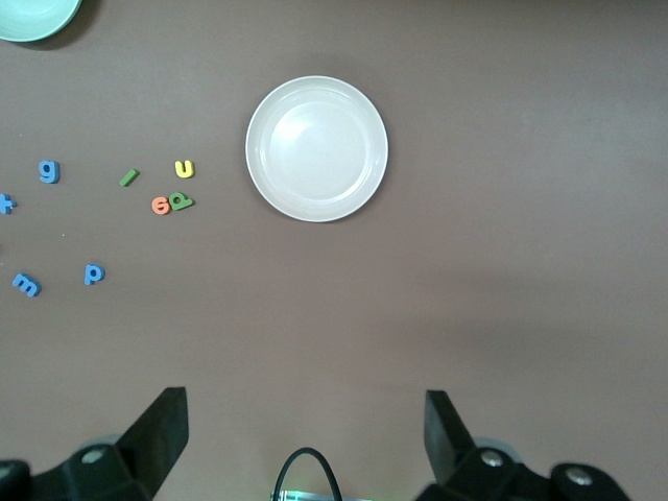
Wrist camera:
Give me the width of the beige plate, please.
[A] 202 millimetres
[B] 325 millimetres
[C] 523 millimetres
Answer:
A
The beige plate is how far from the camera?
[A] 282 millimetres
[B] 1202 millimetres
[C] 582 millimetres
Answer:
C
